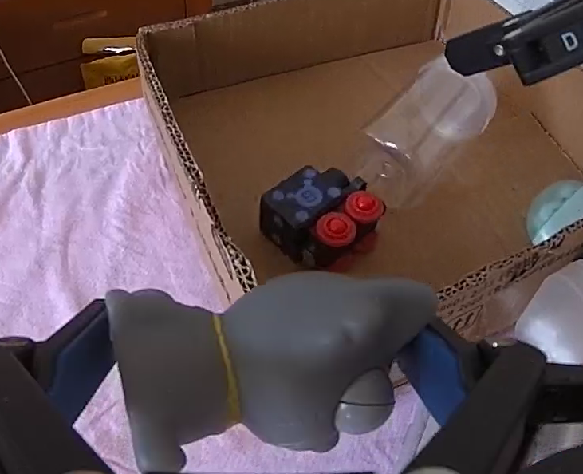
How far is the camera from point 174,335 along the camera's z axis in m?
0.120

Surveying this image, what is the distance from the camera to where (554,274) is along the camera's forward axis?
26.1cm

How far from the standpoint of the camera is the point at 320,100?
1.337 ft

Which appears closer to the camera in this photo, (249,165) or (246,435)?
(246,435)

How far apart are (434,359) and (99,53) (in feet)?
3.043

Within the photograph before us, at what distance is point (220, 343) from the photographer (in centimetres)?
12.2

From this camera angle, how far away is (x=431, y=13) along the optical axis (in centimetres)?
44.5

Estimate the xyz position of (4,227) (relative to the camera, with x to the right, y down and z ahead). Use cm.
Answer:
(-17.6, -0.2, 33.5)

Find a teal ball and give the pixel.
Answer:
[561, 209]

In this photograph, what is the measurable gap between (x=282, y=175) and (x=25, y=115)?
0.664 feet

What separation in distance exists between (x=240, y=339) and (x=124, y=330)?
2.4 cm

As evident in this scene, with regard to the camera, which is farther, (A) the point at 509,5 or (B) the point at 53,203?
(A) the point at 509,5

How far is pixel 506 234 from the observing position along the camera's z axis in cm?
32.9

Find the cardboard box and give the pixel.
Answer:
(187,121)

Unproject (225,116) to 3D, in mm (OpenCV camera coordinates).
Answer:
(-45, -81, 393)

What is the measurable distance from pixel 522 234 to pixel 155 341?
0.268m

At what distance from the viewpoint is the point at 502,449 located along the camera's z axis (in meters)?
0.068

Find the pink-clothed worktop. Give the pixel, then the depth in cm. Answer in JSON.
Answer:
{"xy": [11, 225], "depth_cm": 33.6}

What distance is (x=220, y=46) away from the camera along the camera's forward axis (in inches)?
15.29

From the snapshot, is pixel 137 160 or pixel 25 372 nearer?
pixel 25 372
